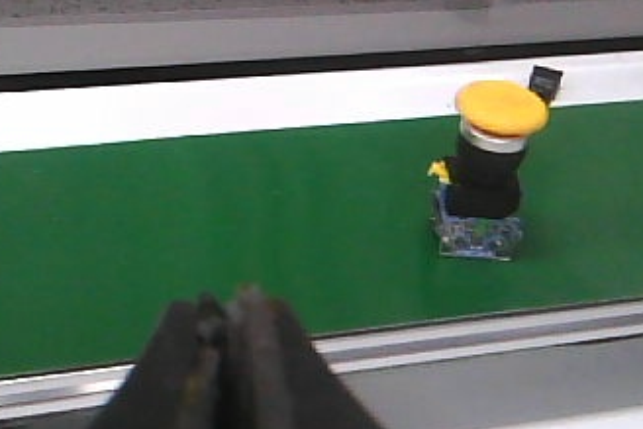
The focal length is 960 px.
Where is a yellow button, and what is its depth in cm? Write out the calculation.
Location: (502, 108)
Edges: (457, 108), (547, 108)
Span in pixels = 547 - 457 = 90 px
Physical span ~ 3.8 cm
Depth = focal length * physical span / span in pixels = 960 * 3.8 / 90 = 40.5 cm
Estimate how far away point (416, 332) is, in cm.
39.2
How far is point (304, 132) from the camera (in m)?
0.508
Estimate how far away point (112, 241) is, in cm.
42.6
